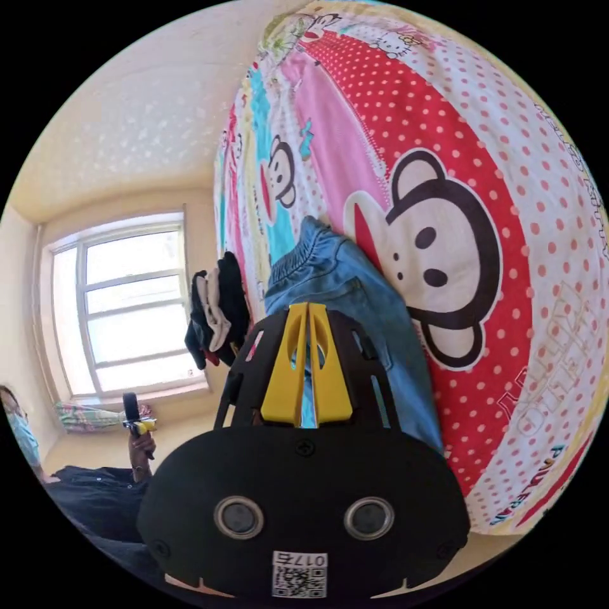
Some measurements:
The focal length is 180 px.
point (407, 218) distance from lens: 0.128 m
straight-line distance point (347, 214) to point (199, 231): 1.611 m
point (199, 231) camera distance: 1.321 m
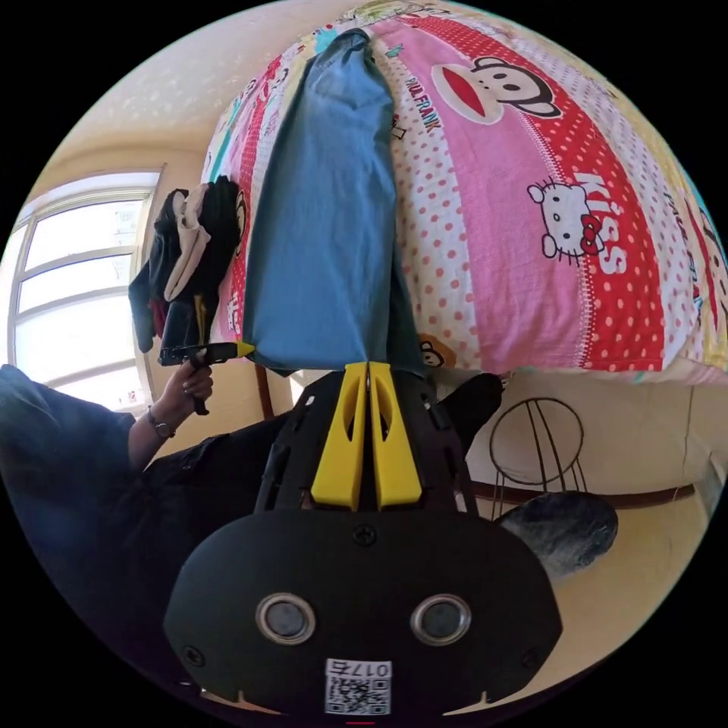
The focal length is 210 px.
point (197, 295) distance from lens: 0.468 m
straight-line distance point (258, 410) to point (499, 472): 1.538 m
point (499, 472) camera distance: 0.740 m
